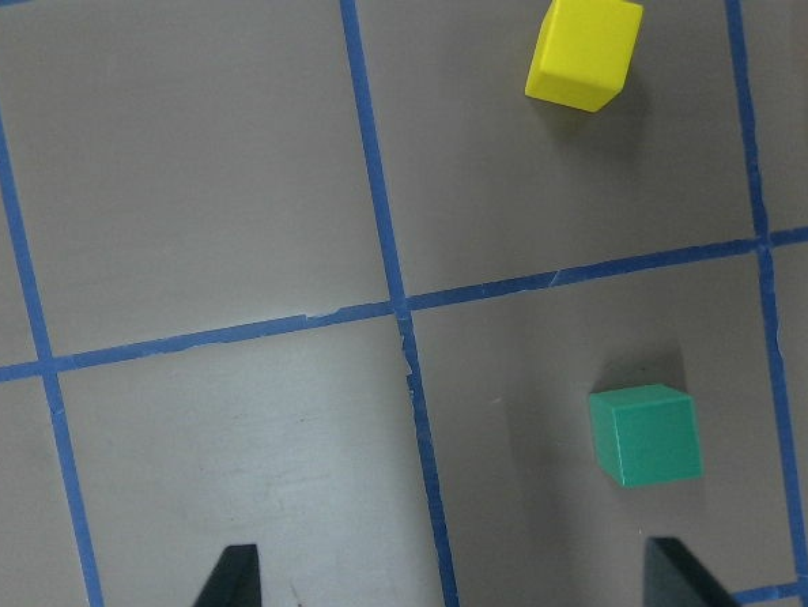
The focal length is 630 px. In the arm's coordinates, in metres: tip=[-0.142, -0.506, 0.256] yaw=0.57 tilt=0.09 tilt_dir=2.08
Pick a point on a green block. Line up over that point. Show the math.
Green block: at (646, 441)
Going straight down, the gripper lands at: (418, 405)
Error right in the picture: about 0.131 m
Error up in the picture: about -0.016 m
Picture right, in the arm's axes = (cos(yaw), sin(yaw)) = (cos(0.57), sin(0.57)) = (0.842, 0.540)
Picture up, in the arm's axes = (-sin(yaw), cos(yaw)) = (-0.540, 0.842)
Move = error right * picture right + error up * picture up = 0.131 * (0.842, 0.540) + (-0.016) * (-0.540, 0.842) = (0.119, 0.057) m
New position = tip + move = (-0.142, -0.506) + (0.119, 0.057) = (-0.023, -0.449) m
Distance to move = sqrt(0.119^2 + 0.057^2) = 0.132 m
Lined up before moving (within 0.02 m)? 0.132 >= 0.02, so no
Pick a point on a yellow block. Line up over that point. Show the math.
Yellow block: at (580, 64)
Going straight down, the gripper lands at: (418, 405)
Error right in the picture: about 0.092 m
Error up in the picture: about 0.200 m
Picture right, in the arm's axes = (cos(yaw), sin(yaw)) = (cos(0.57), sin(0.57)) = (0.842, 0.540)
Picture up, in the arm's axes = (-sin(yaw), cos(yaw)) = (-0.540, 0.842)
Move = error right * picture right + error up * picture up = 0.092 * (0.842, 0.540) + 0.200 * (-0.540, 0.842) = (-0.031, 0.218) m
New position = tip + move = (-0.142, -0.506) + (-0.031, 0.218) = (-0.173, -0.288) m
Distance to move = sqrt((-0.031)^2 + 0.218^2) = 0.220 m
Lined up before moving (within 0.02 m)? 0.220 >= 0.02, so no
